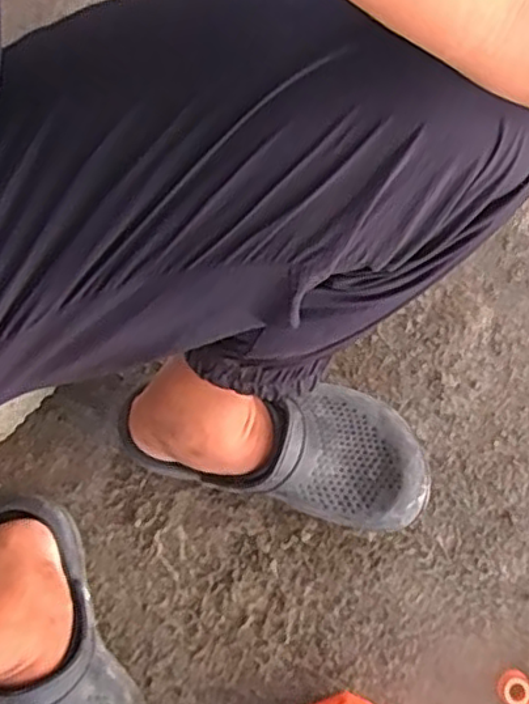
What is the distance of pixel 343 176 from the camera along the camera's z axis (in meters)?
0.308

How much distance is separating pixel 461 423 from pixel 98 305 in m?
0.433

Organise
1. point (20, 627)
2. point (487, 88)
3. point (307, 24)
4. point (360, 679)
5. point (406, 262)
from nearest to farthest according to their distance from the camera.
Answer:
1. point (487, 88)
2. point (307, 24)
3. point (406, 262)
4. point (20, 627)
5. point (360, 679)

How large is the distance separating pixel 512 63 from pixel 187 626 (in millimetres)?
602

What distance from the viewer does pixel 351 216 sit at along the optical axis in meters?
0.317

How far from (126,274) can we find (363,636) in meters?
0.452

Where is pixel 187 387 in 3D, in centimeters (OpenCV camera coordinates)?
(-5.7, 2.6, 58.3)

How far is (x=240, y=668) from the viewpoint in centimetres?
69.9

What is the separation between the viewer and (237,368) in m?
0.511

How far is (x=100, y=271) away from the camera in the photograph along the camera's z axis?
383 millimetres

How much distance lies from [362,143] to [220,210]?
0.256 feet

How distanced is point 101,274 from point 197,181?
7.4 cm

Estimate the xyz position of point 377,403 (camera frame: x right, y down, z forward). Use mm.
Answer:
(108, 48, 709)

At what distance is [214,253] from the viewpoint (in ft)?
1.170

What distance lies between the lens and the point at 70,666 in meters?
0.631

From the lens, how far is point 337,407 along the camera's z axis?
695mm

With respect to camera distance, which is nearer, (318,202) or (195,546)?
(318,202)

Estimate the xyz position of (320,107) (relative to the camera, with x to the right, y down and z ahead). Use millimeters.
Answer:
(23, -100, 300)

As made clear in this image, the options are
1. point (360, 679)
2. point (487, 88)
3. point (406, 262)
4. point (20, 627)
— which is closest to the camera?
point (487, 88)

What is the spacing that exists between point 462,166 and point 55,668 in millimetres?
523

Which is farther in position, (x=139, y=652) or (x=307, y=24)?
(x=139, y=652)

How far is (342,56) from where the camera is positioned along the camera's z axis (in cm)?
29.0
